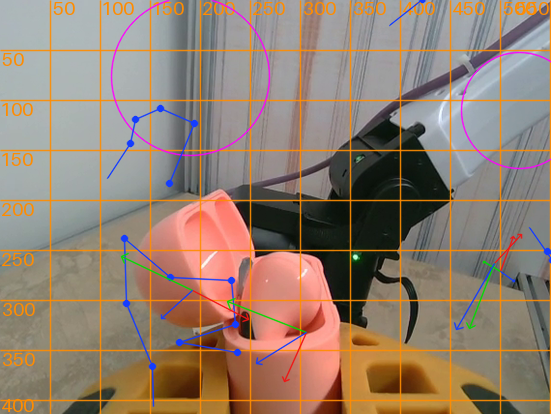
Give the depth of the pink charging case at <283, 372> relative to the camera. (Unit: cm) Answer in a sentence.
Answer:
It's roughly 6.3 cm from the lens.
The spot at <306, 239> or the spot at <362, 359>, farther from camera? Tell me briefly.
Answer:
The spot at <306, 239>, I'd say.
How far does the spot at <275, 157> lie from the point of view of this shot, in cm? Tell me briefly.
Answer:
84.1 cm, roughly.
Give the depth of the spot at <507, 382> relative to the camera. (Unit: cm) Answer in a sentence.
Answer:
It's about 43.6 cm away.
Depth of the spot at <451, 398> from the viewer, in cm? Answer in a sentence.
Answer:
I'd say 6.0 cm.
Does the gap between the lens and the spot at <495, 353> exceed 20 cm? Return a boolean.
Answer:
true
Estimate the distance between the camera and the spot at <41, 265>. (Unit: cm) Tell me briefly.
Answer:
56.0 cm, roughly.
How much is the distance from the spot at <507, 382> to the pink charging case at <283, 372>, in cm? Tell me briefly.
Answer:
Around 49.5 cm.
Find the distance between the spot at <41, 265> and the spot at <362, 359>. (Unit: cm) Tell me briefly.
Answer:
Roughly 61.2 cm in a straight line.
